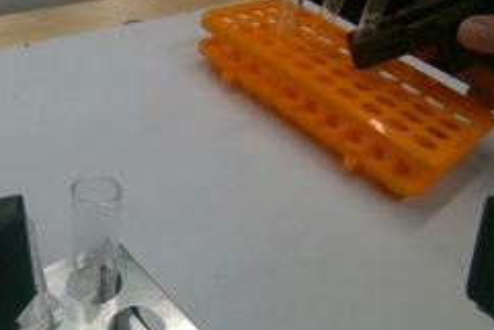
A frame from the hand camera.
Quick one: is the faint tube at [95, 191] farther from the lens than the orange rack at [400, 126], or closer?
closer
With the gripper camera fixed, should the orange rack at [400, 126] be shifted right or left to centre it horizontally?
left
To bring the faint tube to the orange rack at [400, 126], is the motion to the right or to the left in the image?
right
If someone slid the orange rack at [400, 126] over to the faint tube, would it travel up or down in the frame?
down
